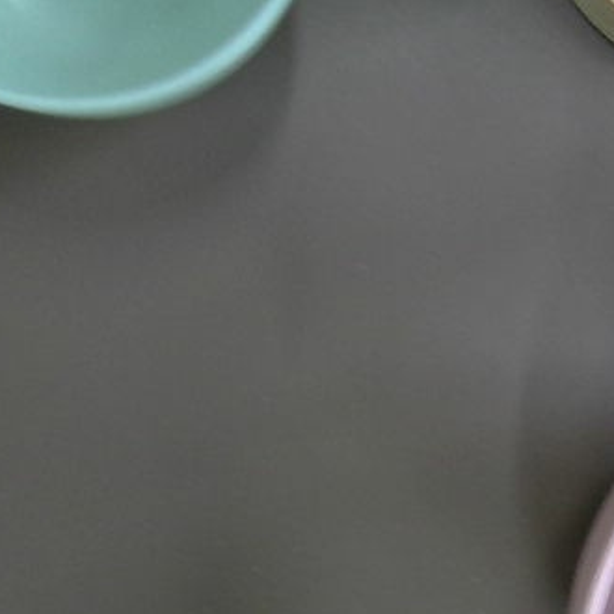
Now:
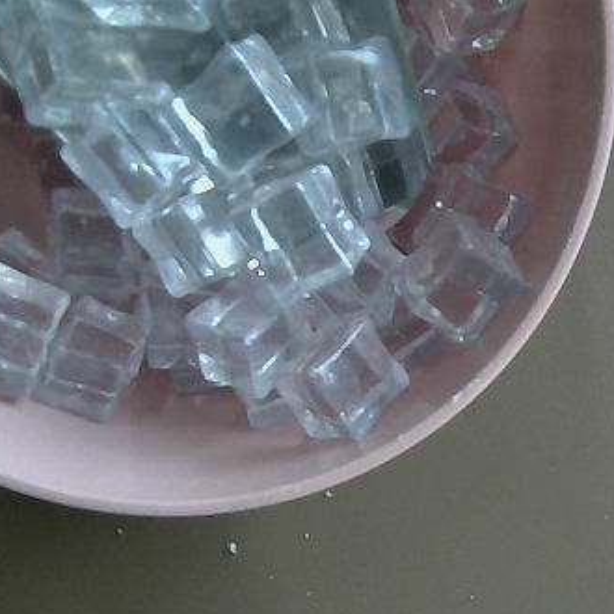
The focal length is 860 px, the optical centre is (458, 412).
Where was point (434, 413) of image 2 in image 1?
out of view
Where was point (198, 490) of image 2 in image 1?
out of view
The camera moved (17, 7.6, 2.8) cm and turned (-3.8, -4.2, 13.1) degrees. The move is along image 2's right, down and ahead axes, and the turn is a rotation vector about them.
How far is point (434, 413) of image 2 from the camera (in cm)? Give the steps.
In image 1: out of view, so can't triangulate
Estimated depth ≈ 19.8 cm
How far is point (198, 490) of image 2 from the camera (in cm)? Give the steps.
In image 1: out of view, so can't triangulate
Estimated depth ≈ 20.5 cm
